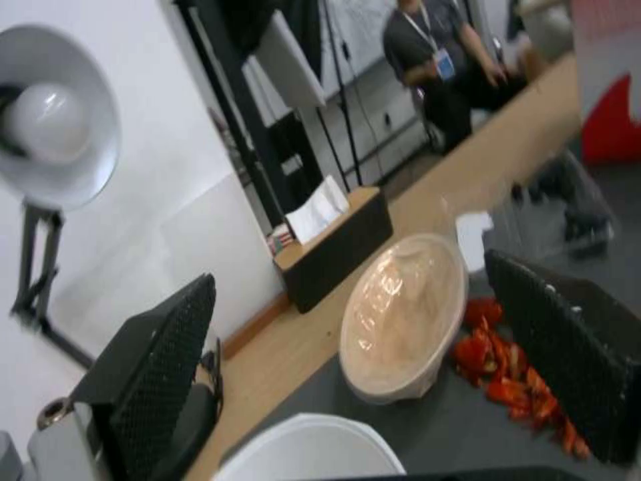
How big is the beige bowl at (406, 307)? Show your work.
True size ~ 20.9 cm
Edge pixels: (365, 399), (439, 234)
Apparent size = sqrt((439 - 365)**2 + (399 - 234)**2) = 181 px
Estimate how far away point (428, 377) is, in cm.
31.1
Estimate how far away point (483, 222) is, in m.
0.526
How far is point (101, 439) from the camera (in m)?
0.067
